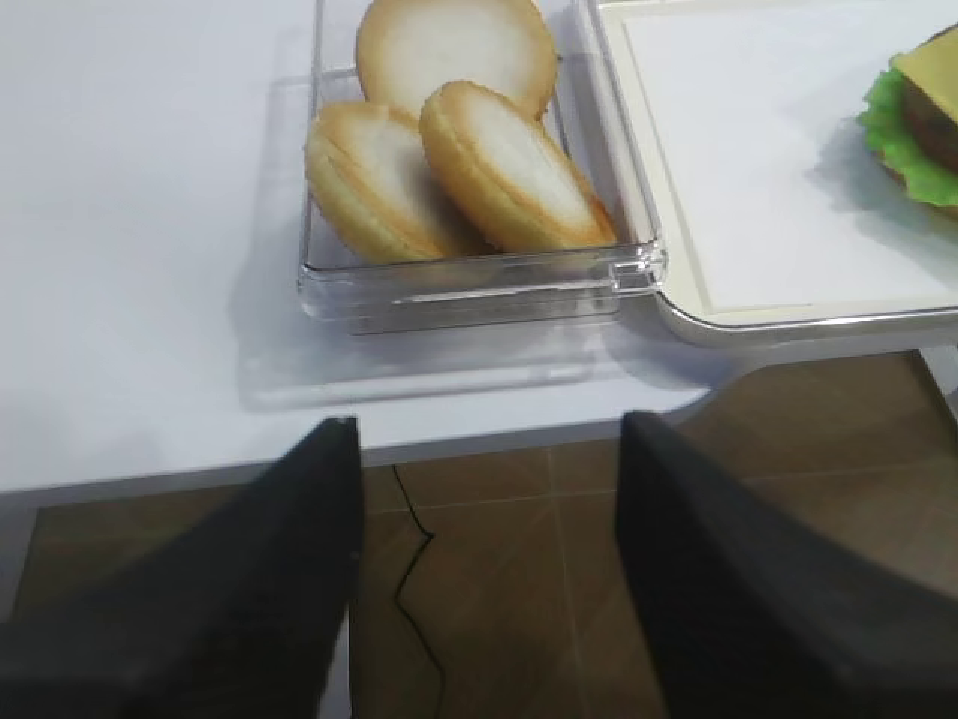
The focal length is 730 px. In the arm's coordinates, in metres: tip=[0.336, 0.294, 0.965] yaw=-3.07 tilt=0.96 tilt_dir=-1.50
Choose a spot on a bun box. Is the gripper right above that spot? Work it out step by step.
Bun box: at (464, 279)
Spot straight below the gripper: (484, 651)
Offset right in the image ≈ -0.006 m
Offset up in the image ≈ 0.115 m
Image right, in the arm's axes = (cos(yaw), sin(yaw)) = (cos(-3.07), sin(-3.07)) = (-0.997, -0.072)
Image up, in the arm's axes = (-sin(yaw), cos(yaw)) = (0.072, -0.997)
Move = offset right × image right + offset up × image up = -0.006 × (-0.997, -0.072) + 0.115 × (0.072, -0.997) = (0.014, -0.114) m
Target = tip + move = (0.336, 0.294) + (0.014, -0.114) = (0.350, 0.180) m
Distance to move = √(0.014² + (-0.114)²) = 0.115 m
Lined up (within 0.02 m)? 0.115 ≥ 0.02, so no
